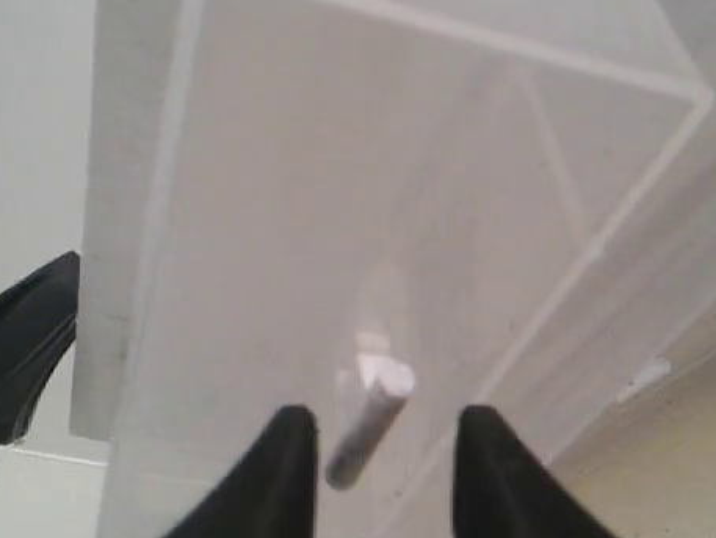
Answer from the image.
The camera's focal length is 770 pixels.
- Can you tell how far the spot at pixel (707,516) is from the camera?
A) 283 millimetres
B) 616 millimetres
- A
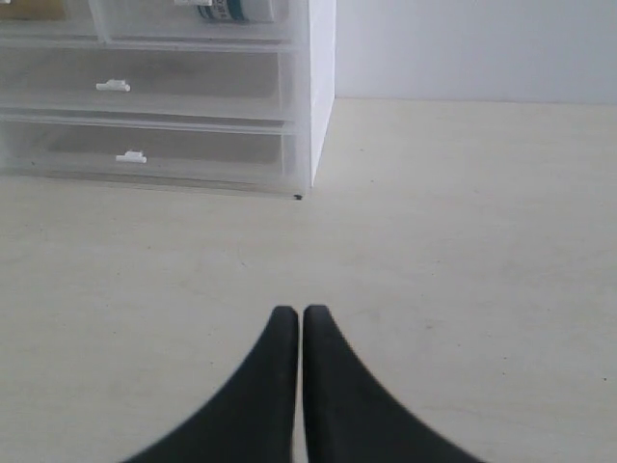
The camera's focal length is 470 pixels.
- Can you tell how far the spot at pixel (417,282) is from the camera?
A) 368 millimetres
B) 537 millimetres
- A
